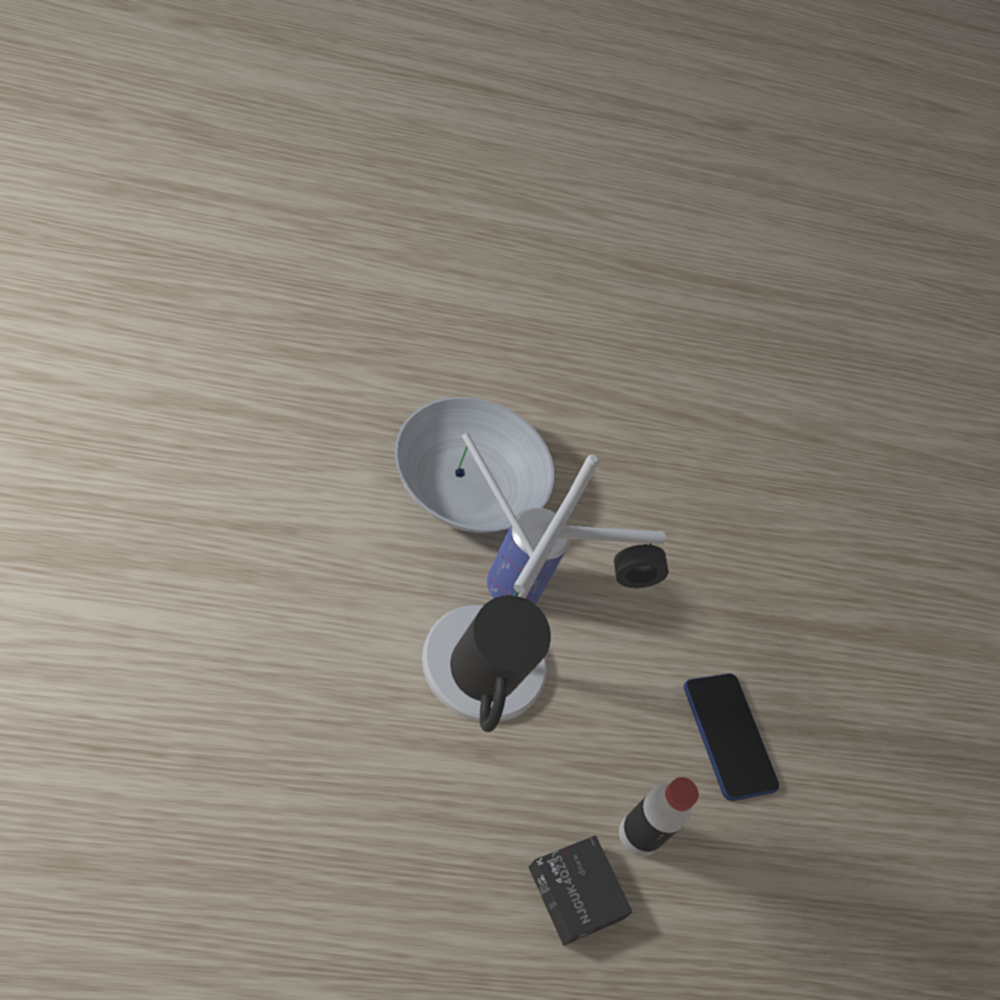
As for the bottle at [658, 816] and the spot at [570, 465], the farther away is the spot at [570, 465].
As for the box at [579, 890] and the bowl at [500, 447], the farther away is the bowl.
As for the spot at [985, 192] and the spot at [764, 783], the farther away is the spot at [985, 192].
